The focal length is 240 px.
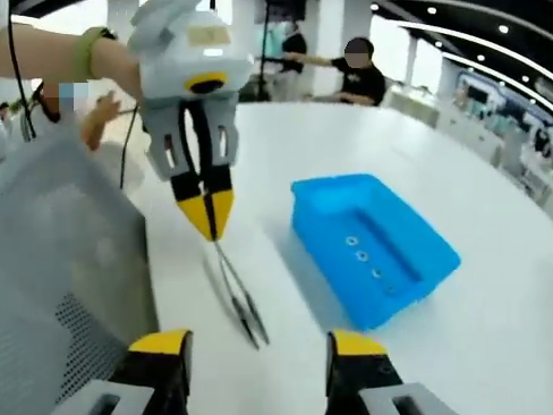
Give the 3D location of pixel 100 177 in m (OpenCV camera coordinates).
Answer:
(-0.192, -0.035, 0.210)

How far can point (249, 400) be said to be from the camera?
0.420 ft

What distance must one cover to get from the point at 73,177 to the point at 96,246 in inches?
2.85

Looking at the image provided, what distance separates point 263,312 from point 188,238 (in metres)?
0.119

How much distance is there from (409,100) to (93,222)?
3535 millimetres

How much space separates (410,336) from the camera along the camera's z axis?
17.5cm

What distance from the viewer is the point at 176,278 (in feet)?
0.678

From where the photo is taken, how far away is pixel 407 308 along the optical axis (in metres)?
0.200

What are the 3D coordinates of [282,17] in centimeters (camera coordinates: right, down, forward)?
(8.4, -146.5, 142.7)

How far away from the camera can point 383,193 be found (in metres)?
0.279

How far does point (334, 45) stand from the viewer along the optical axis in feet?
9.964

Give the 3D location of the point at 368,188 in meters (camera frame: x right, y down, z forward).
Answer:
(0.122, -0.025, 0.299)

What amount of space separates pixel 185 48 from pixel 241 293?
19.6cm

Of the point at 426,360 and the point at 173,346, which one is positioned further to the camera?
the point at 426,360

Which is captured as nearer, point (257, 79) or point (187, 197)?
point (187, 197)

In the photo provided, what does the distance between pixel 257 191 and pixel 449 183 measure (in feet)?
1.477

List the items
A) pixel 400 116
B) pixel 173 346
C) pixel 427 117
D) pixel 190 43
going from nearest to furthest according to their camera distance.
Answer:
1. pixel 173 346
2. pixel 190 43
3. pixel 400 116
4. pixel 427 117

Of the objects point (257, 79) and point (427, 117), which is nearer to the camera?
point (257, 79)

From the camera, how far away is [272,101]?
222.0 centimetres

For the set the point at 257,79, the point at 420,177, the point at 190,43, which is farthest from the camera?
the point at 257,79

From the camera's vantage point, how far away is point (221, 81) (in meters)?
0.135

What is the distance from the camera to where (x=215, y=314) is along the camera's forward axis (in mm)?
183

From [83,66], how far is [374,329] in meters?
0.382
